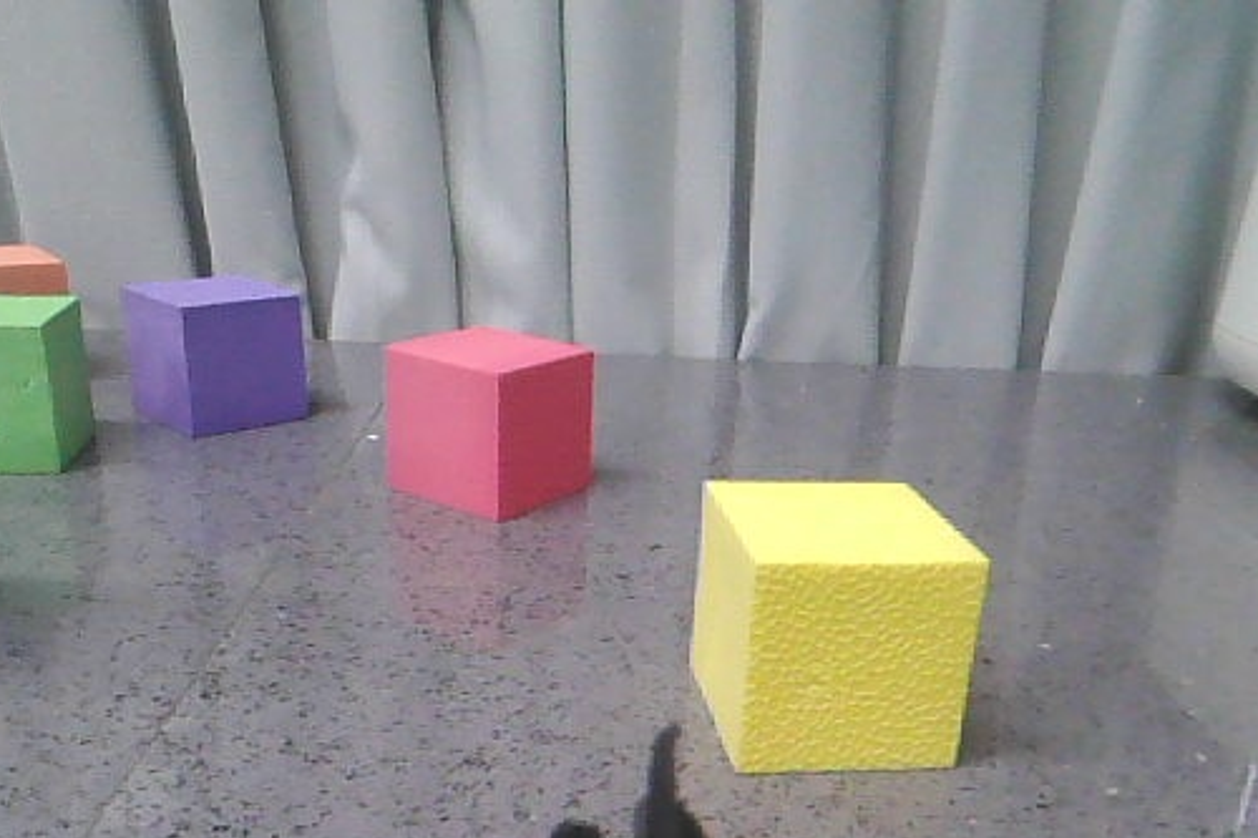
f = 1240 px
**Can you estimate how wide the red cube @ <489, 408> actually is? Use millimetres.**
approximately 82 mm

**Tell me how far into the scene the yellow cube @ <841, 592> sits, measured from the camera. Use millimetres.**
approximately 302 mm

